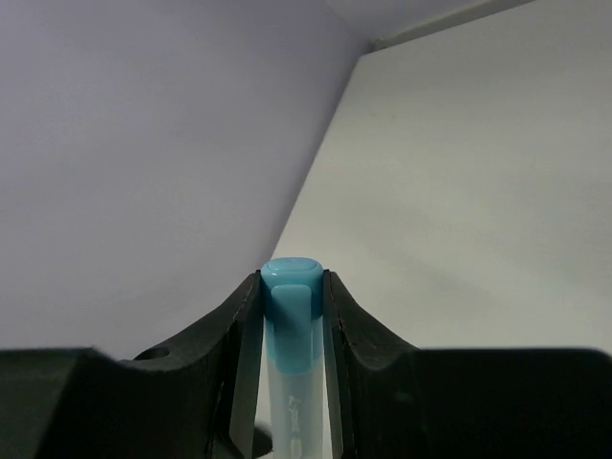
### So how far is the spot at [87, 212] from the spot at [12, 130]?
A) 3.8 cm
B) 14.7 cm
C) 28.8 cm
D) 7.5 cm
B

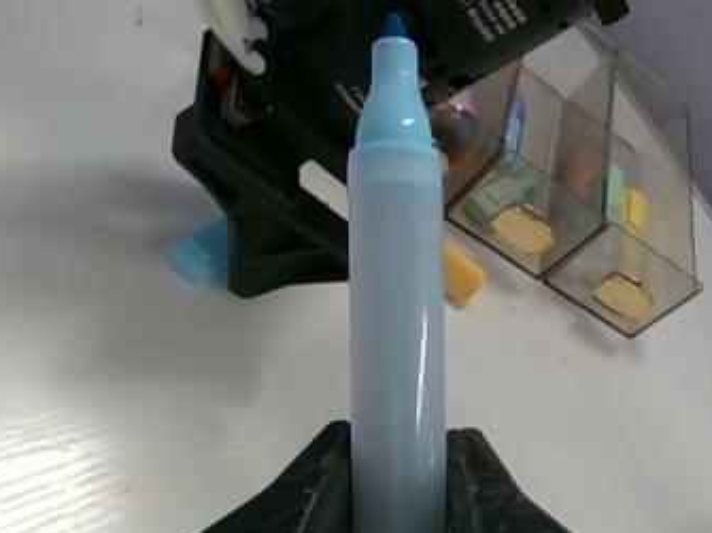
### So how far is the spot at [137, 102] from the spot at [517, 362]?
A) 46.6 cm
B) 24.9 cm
B

